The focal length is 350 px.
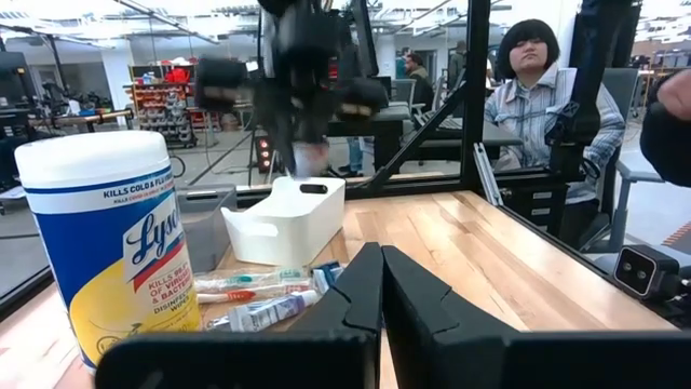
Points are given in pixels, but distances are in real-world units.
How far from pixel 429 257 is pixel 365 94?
8.96 inches

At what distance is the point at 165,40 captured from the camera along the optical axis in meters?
3.938

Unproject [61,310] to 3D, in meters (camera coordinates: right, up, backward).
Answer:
(-0.325, -0.128, -0.391)

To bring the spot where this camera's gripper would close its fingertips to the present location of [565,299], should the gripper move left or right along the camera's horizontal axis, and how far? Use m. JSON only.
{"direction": "right", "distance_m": 0.220}

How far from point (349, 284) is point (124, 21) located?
4900 mm

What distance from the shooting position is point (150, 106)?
3912mm

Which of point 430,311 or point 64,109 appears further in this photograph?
point 64,109

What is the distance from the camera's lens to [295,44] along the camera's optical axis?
294 millimetres

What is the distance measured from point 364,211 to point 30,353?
18.27 inches

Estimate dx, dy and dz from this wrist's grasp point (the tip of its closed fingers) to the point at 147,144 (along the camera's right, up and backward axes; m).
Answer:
(-0.153, 0.057, -0.136)

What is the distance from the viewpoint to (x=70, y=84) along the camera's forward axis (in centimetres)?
389.2

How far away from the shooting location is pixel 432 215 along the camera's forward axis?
59.0 centimetres

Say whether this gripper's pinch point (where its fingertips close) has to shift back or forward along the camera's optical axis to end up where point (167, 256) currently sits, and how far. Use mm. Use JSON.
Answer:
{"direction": "forward", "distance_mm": 160}

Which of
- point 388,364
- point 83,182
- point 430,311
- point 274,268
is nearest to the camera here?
point 430,311

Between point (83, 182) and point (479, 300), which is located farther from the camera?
point (479, 300)

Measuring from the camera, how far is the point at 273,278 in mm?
428

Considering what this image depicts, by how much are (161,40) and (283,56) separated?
449.6cm

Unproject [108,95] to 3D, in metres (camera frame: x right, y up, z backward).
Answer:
(-2.774, 1.179, -3.998)

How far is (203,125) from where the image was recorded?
407.0 cm

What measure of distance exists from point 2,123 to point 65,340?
381.0 cm

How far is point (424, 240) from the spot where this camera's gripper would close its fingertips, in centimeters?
41.4

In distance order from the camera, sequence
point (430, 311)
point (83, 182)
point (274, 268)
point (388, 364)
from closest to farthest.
1. point (430, 311)
2. point (83, 182)
3. point (388, 364)
4. point (274, 268)

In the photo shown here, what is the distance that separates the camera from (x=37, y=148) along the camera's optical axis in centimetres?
21.8

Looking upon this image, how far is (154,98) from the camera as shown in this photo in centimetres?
390.7

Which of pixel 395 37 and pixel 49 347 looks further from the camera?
pixel 395 37

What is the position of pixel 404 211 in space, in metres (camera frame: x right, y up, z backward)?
(0.099, -0.024, -0.619)
